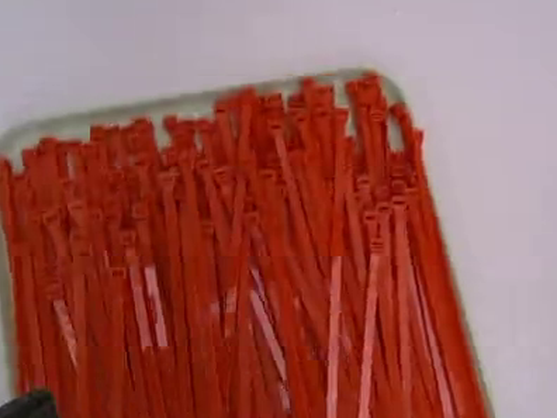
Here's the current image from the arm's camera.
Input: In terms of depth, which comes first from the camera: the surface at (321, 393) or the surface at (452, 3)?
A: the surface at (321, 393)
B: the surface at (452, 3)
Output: A: the surface at (321, 393)
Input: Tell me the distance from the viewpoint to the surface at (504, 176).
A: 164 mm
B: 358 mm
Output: B: 358 mm
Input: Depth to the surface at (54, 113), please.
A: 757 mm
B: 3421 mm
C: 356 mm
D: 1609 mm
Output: C: 356 mm
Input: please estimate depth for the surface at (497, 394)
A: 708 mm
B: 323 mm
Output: B: 323 mm
